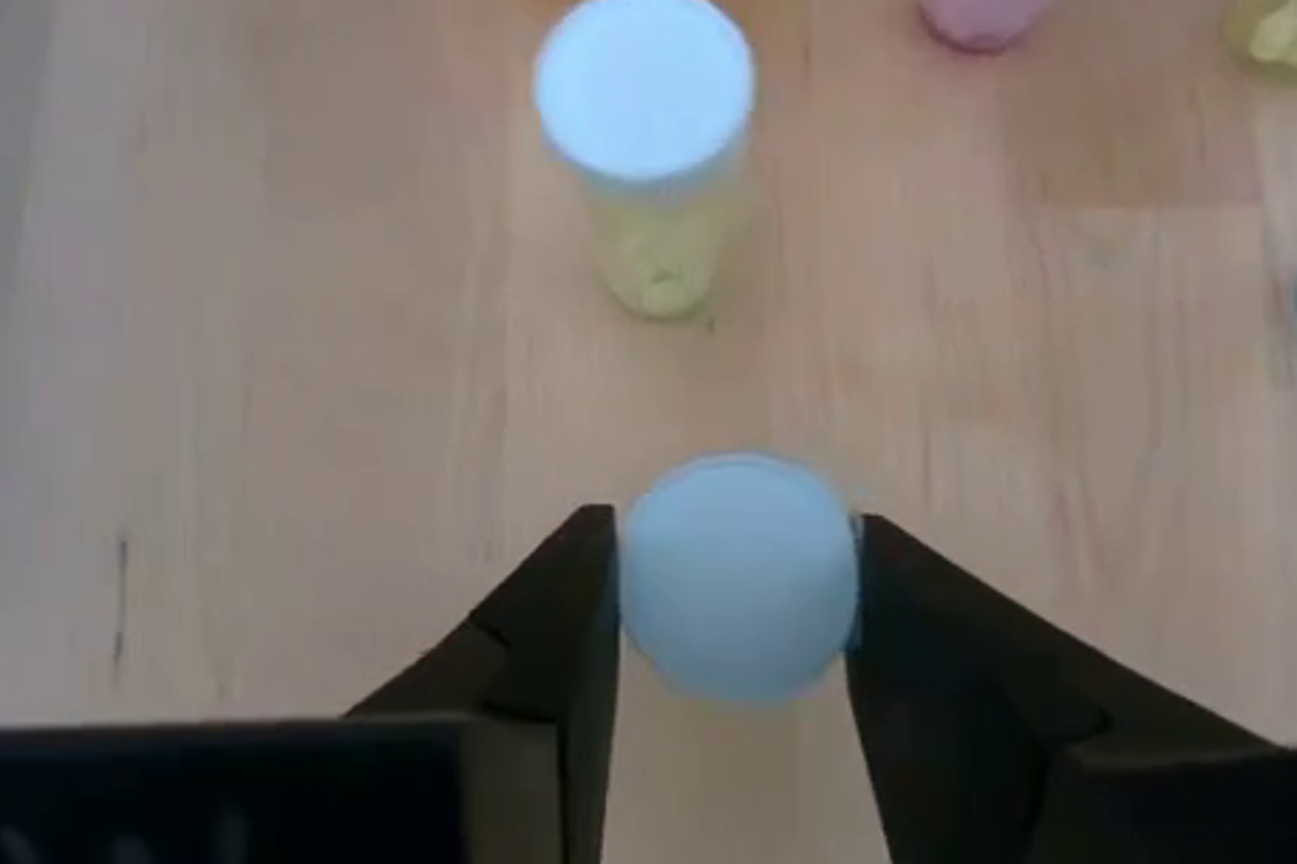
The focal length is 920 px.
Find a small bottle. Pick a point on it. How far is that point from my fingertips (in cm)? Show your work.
Where the fingertips would meet: at (747, 563), depth ≈ 11.0 cm
Small bottle: at (644, 69), depth ≈ 10.7 cm
Ahead = object depth - fingertip depth = 10.7 - 11.0 = -0.3 cm
Right of the fingertips ≈ -1.2 cm
Down from the fingertips ≈ -5.8 cm
Distance = sqrt(ahead^2 + right^2 + down^2) = sqrt((-0.3)^2 + (-1.2)^2 + (-5.8)^2) = 5.9 cm
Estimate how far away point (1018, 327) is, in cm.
16.4
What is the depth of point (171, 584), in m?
0.159
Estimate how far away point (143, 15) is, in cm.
18.8
